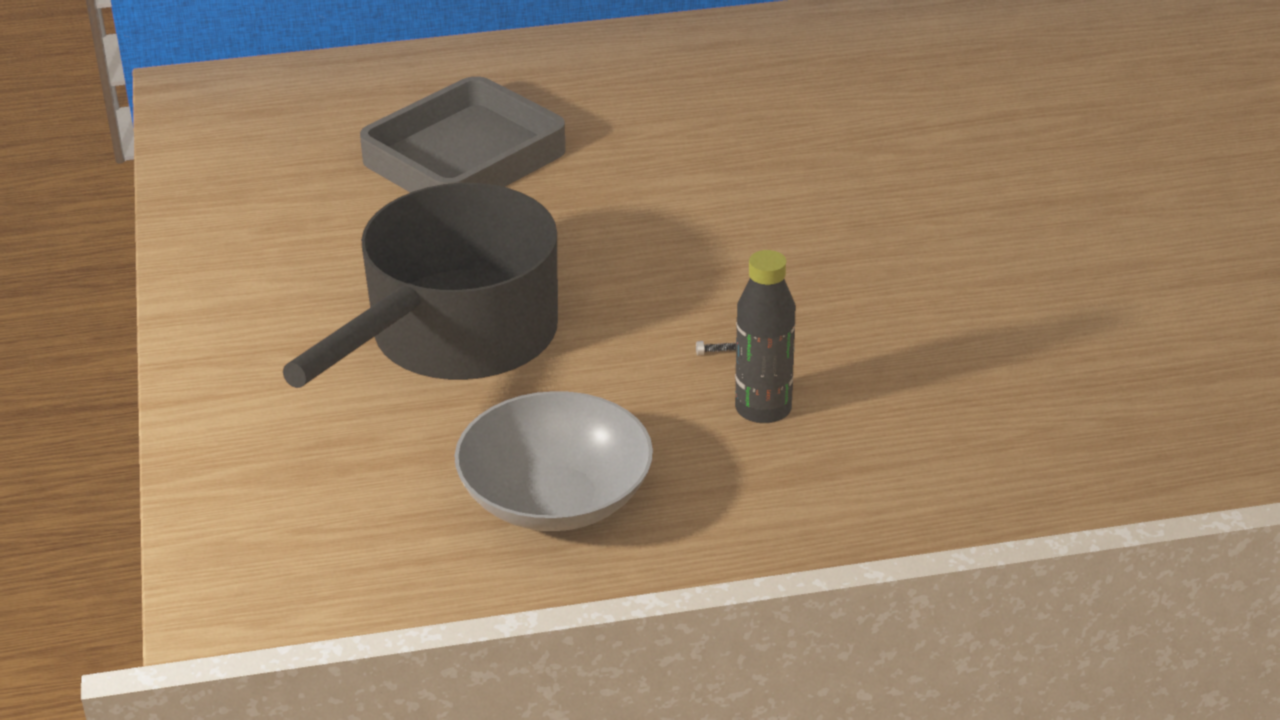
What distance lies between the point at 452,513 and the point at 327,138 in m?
0.600

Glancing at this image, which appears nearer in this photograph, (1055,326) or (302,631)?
(302,631)

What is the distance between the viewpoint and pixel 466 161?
2145 mm

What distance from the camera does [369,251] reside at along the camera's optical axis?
1896 mm

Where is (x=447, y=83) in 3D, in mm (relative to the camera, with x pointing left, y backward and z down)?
(203, -2274, -291)

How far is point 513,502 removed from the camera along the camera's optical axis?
1732 millimetres

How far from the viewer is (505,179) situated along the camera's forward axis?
2109 millimetres

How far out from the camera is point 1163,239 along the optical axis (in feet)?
6.648

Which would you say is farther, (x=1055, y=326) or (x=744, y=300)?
(x=1055, y=326)

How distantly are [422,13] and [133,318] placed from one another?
1354 mm

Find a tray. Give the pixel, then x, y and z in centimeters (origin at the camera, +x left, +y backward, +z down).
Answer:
[463, 137], at (17.8, -218.1, -22.5)

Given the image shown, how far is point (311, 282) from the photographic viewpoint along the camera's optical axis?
6.520 ft

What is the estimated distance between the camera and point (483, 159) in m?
2.148

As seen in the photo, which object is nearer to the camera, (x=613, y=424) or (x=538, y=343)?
(x=613, y=424)

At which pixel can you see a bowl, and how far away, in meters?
[553, 459], 1.774 meters

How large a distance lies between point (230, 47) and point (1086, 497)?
1081 millimetres

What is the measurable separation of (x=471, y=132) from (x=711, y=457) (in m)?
0.562

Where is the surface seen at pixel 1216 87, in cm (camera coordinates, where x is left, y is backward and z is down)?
(-60.0, -224.8, -28.3)

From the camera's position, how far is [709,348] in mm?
1887
